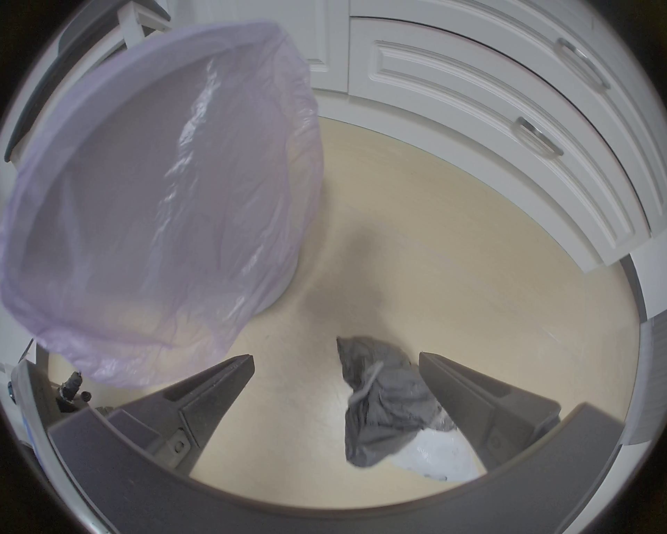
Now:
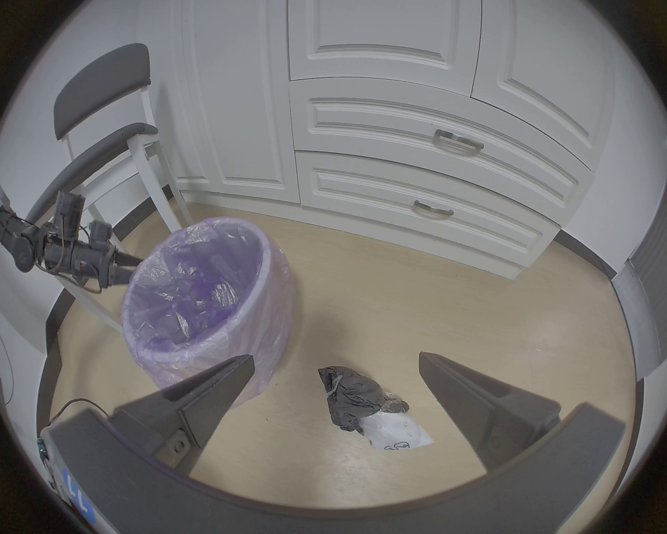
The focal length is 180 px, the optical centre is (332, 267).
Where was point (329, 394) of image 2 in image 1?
[355, 397]
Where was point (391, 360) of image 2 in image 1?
[448, 336]
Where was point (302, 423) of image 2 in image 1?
[292, 404]
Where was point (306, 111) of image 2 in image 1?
out of view
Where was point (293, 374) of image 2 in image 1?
[293, 326]
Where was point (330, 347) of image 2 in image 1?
[361, 295]
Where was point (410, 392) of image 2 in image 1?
hidden
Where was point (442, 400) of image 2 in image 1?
on the gripper
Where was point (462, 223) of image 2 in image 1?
[566, 173]
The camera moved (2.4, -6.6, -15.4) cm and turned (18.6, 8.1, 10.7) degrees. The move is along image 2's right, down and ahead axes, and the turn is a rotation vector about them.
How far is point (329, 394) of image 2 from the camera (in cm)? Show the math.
Match in image 1: (355, 397)
Lens distortion: too large to triangulate
Depth ≈ 22.6 cm
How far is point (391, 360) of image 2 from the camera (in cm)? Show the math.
Match in image 1: (448, 336)
Lens distortion: too large to triangulate
Depth ≈ 34.8 cm
